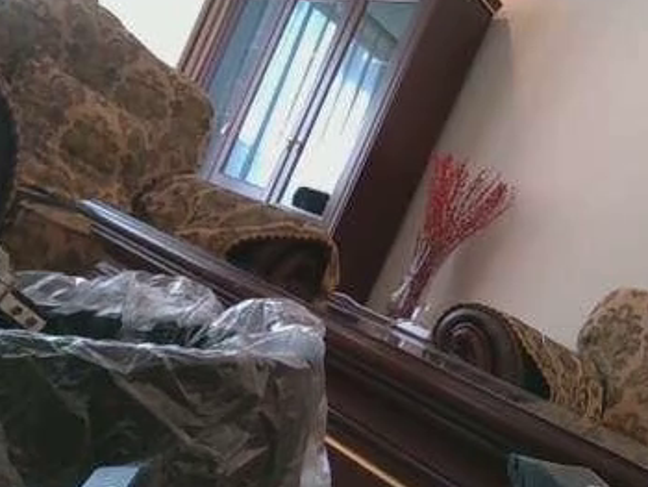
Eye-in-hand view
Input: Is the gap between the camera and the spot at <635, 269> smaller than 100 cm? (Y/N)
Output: N.
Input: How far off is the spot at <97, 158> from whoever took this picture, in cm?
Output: Somewhere near 184.4 cm.
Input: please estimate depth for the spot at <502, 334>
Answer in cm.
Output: Close to 185.5 cm.
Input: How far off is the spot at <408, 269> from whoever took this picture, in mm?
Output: Around 3185 mm.
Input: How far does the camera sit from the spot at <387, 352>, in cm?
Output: 59.9 cm from the camera.
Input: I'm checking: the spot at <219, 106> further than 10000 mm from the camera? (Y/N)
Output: N.
